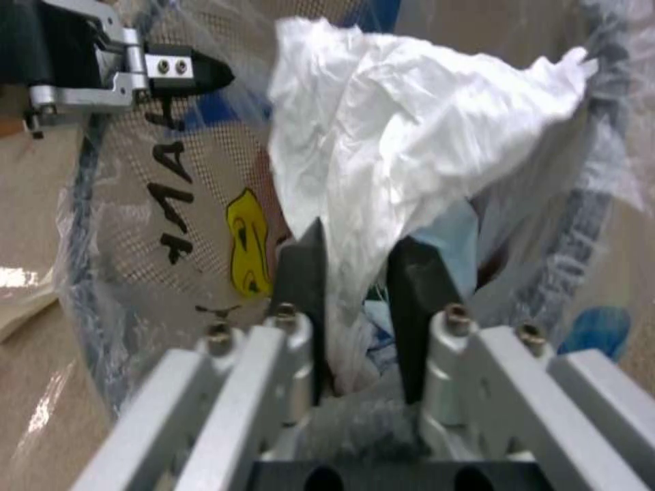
Say whether pixel (x=17, y=240) sits closer to the lens than pixel (x=155, y=35) does. True or false?
false
Tell me the distance from the viewpoint to pixel (x=167, y=112).
0.210 meters
Which of pixel (x=177, y=87) and pixel (x=22, y=76) is the camera farther from?
pixel (x=177, y=87)
Checking: how far is pixel (x=20, y=359) from my camera right now?
0.716 meters
Report the point-to-point distance between pixel (x=175, y=56) and pixel (x=155, y=35).
0.014 meters
Find the distance between pixel (x=175, y=56) and the camera.
0.198 meters
how far apart pixel (x=20, y=359) and pixel (x=177, y=87)
0.811 meters
What distance separates pixel (x=22, y=76) from pixel (x=167, y=112)?
0.075 meters
